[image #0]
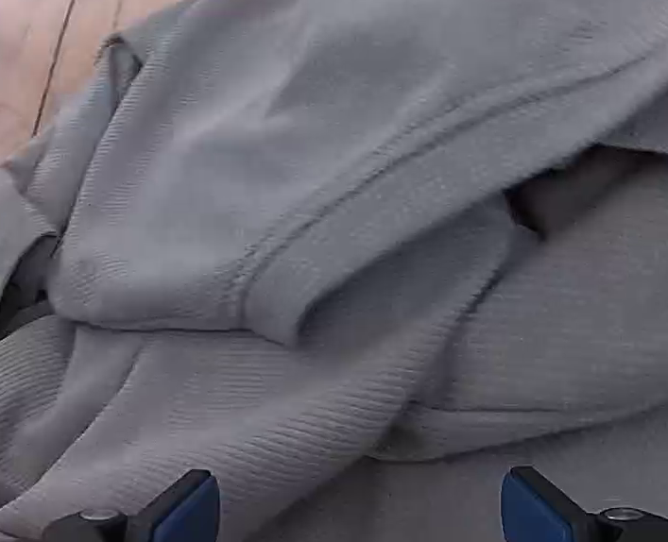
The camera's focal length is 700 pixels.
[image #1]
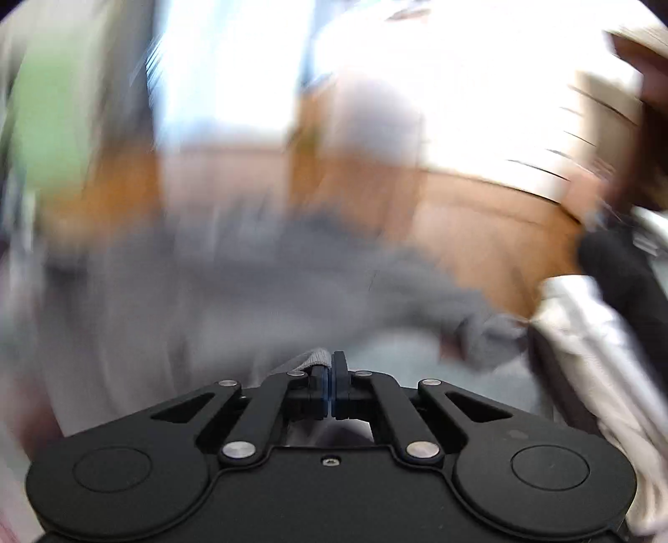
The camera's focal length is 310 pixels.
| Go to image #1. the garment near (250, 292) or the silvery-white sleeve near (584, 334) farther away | The garment |
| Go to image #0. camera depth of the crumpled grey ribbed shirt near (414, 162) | 19.4cm |
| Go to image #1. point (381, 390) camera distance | 8.6cm |
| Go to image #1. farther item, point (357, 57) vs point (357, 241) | Point (357, 57) |
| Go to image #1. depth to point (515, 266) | 53.0cm |
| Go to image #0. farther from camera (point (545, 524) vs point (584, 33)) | Point (584, 33) |
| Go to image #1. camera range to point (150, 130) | 158.6cm |
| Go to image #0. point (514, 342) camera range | 18.4cm |
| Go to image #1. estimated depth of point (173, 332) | 31.0cm |
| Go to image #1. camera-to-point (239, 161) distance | 104.3cm |
